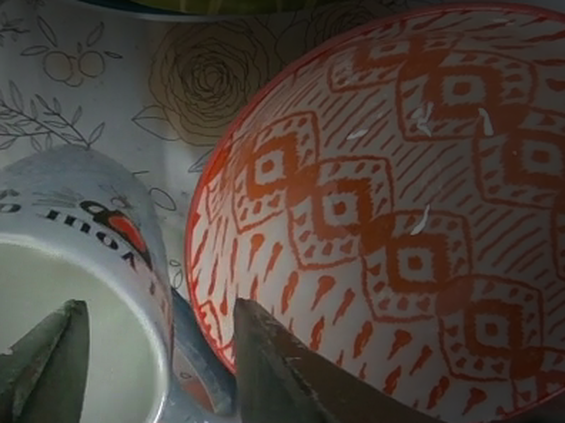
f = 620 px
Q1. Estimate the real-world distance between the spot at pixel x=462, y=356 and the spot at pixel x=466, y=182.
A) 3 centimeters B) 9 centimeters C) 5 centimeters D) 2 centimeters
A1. C) 5 centimeters

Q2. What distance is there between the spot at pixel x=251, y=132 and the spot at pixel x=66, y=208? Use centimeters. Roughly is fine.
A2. 5 centimeters

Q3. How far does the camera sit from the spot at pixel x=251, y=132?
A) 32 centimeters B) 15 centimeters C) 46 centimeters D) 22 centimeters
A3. B) 15 centimeters

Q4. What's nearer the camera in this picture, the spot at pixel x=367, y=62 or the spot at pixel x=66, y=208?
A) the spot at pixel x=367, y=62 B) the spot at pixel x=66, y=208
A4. B) the spot at pixel x=66, y=208

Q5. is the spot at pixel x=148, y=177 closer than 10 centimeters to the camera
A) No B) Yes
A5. A) No

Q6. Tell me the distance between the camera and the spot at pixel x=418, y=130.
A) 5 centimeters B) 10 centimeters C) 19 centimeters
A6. C) 19 centimeters

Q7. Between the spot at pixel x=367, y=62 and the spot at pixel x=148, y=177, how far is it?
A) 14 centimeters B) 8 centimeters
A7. B) 8 centimeters

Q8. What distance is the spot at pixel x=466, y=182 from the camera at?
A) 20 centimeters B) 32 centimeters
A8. A) 20 centimeters

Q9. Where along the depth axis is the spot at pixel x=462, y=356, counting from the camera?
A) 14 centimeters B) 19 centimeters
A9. B) 19 centimeters

